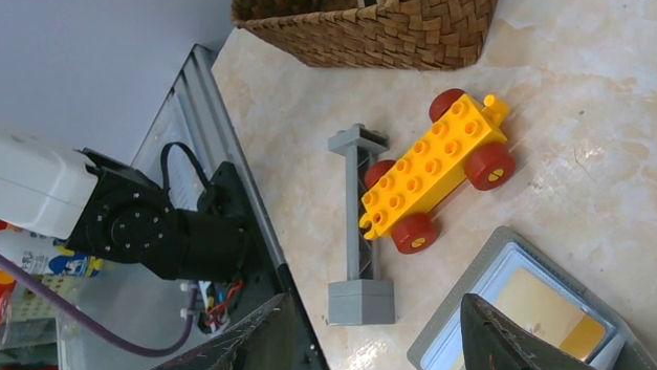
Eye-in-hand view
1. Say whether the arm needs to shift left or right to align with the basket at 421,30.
Right
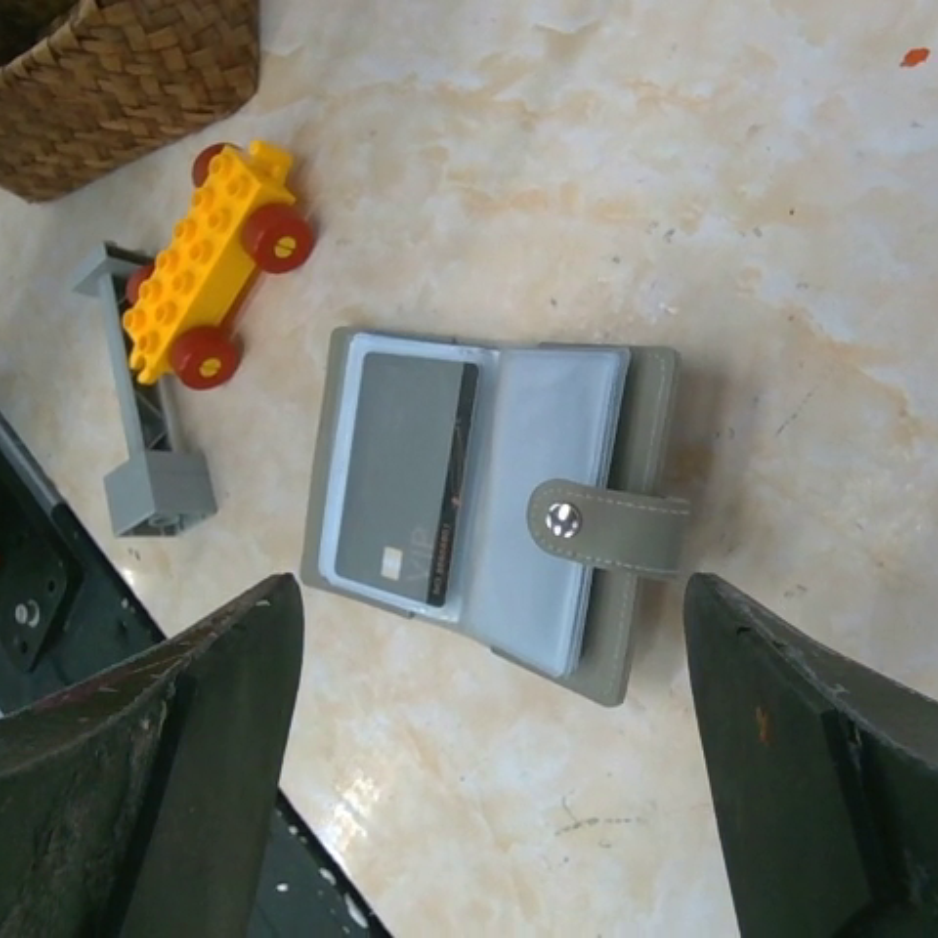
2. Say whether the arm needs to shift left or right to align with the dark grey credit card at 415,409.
Left
